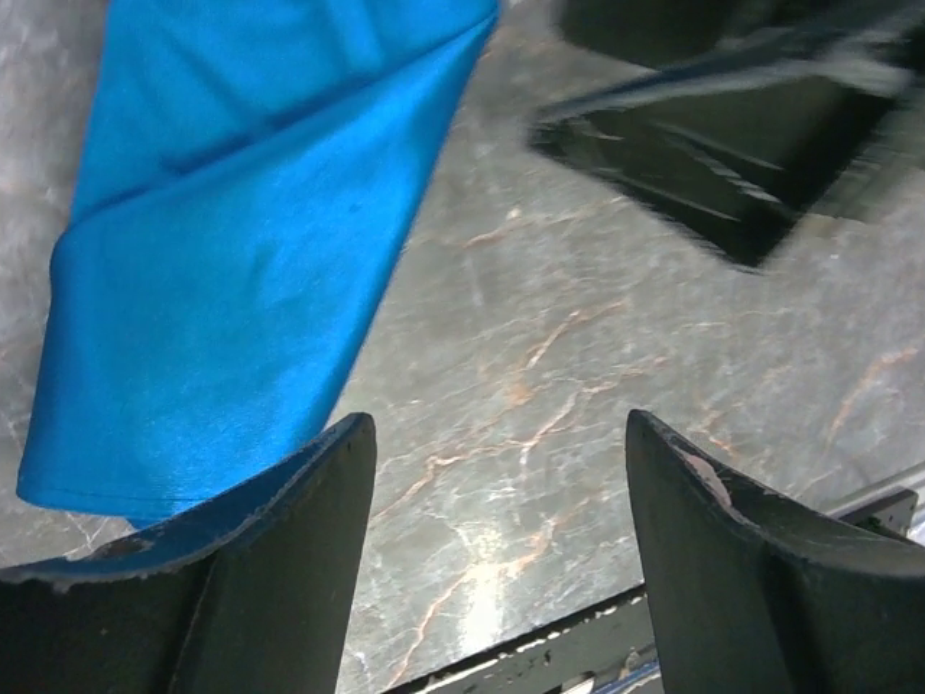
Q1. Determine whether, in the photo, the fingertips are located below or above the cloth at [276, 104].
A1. below

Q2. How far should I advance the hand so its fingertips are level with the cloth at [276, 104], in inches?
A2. ~3.3 in

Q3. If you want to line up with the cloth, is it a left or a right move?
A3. left

